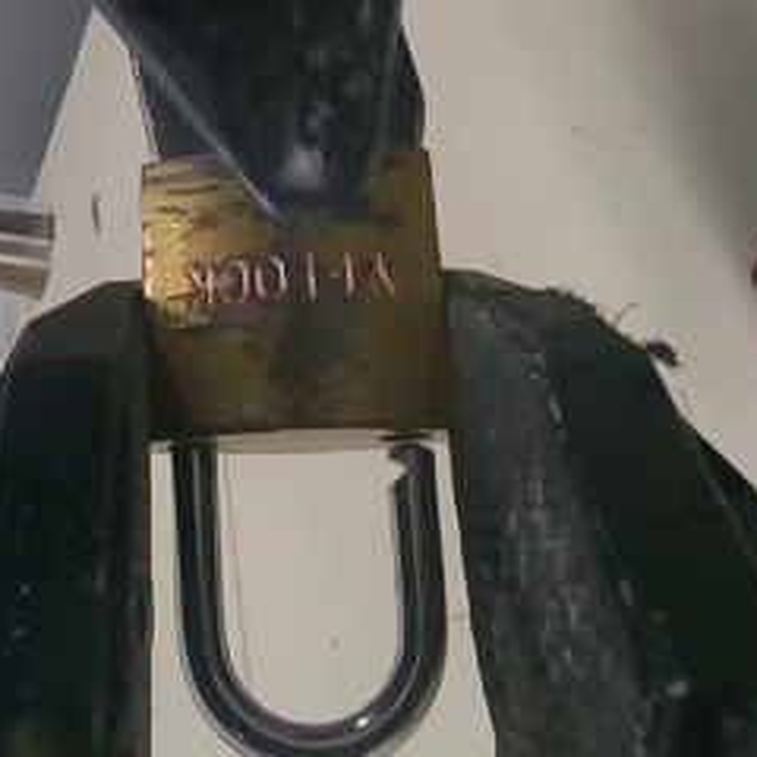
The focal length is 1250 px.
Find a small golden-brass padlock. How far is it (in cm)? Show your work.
Location: (288, 329)
Edges: (149, 308), (443, 295)
Span in the image = sqrt((443 - 149)**2 + (308 - 295)**2) = 294 px
Actual span ~ 2.2 cm
Depth = focal length * actual span / span in the image = 1250 * 2.2 / 294 = 9.4 cm
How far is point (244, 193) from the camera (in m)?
0.096
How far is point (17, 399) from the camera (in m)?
0.077
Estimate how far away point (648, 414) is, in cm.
7.3
